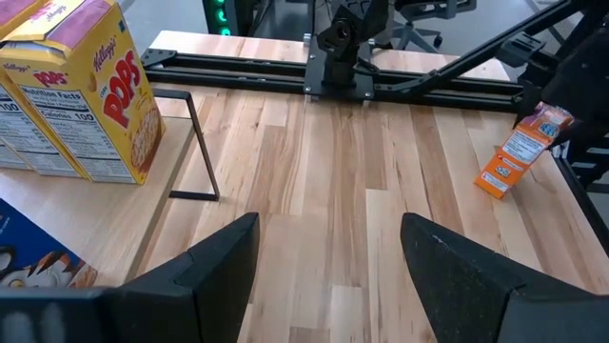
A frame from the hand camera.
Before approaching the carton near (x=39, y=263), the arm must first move 15.4 cm left and 4.6 cm down.
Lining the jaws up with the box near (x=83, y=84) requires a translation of 14.5 cm left and 4.3 cm up.
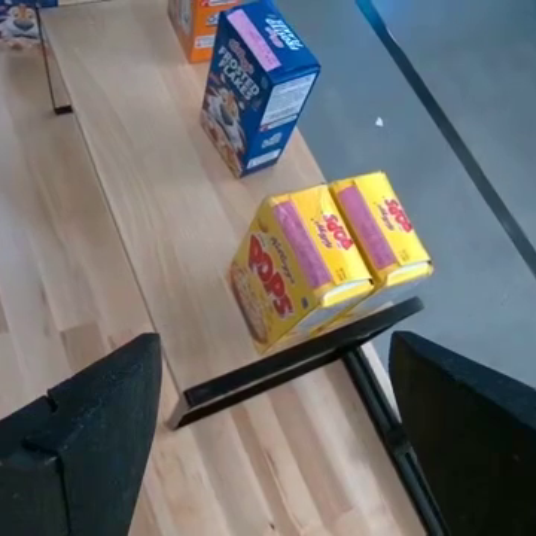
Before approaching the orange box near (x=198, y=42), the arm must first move 4.7 cm left and 9.6 cm up.
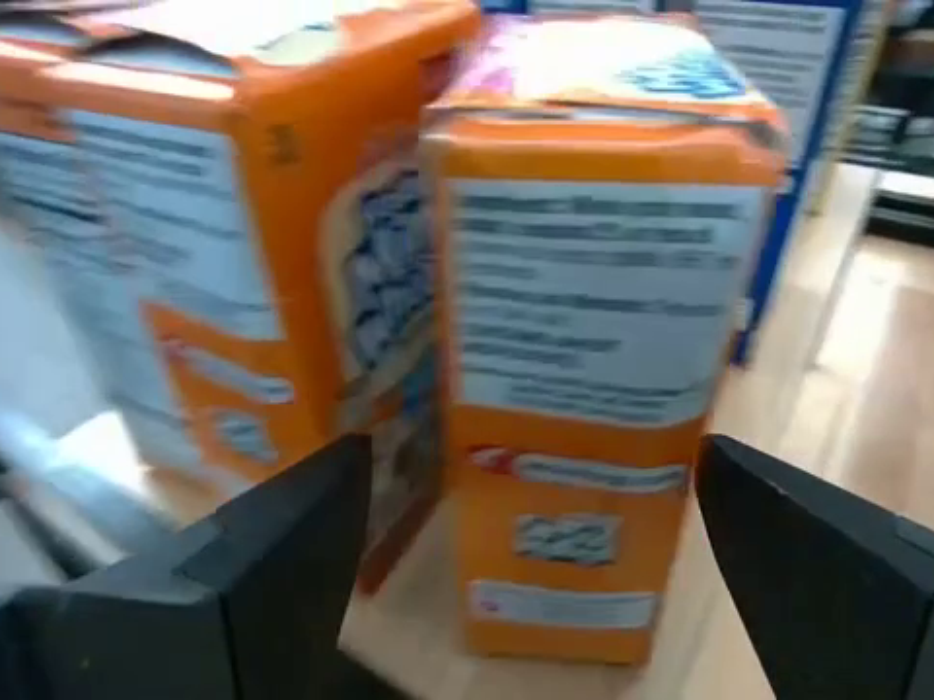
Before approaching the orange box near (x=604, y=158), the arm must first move 0.4 cm right and 5.2 cm up.
